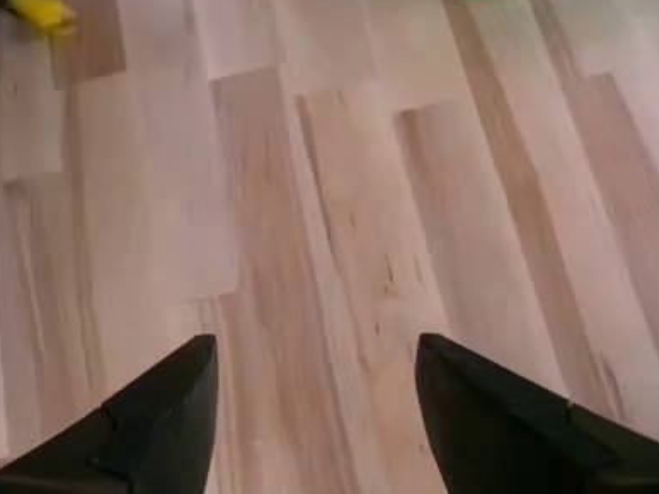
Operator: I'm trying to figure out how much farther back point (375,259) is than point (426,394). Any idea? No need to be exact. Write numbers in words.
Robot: seven inches
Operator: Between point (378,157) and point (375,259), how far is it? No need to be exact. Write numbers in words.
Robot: two inches
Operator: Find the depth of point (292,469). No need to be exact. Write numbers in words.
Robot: ten inches
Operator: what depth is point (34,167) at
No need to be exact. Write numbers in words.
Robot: eleven inches
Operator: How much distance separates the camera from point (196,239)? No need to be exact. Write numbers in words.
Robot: eleven inches
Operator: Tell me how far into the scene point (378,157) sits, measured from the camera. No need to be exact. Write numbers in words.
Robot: eleven inches
